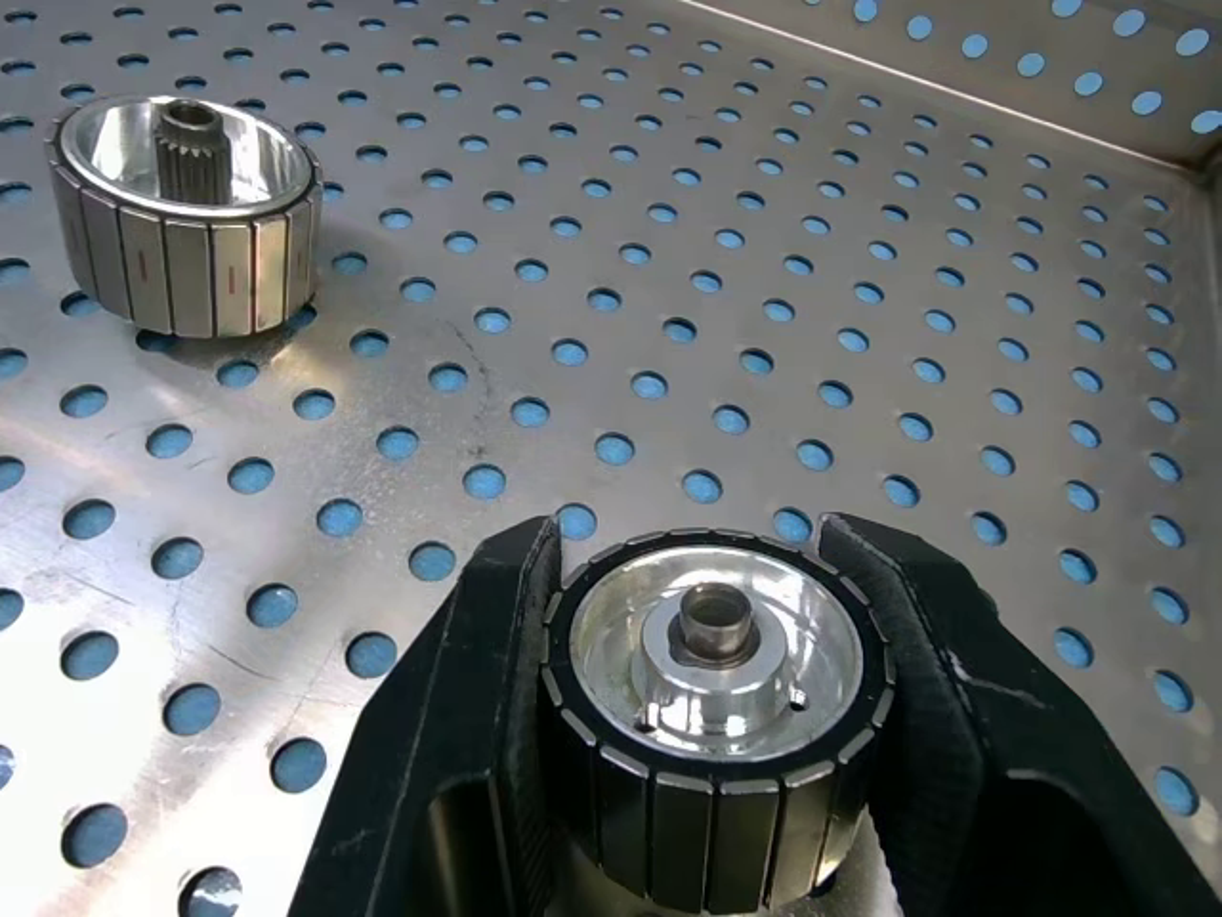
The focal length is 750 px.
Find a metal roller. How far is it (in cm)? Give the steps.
Pixel: (188, 199)
Endpoints: (183, 100), (183, 335)
Span in the image = 335 - 100 = 235 px
Actual span ~ 3.7 cm
Distance = focal length * actual span / span in the image = 750 * 3.7 / 235 = 11.8 cm
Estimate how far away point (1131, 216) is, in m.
0.197
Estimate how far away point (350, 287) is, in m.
0.143
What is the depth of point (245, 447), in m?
0.120
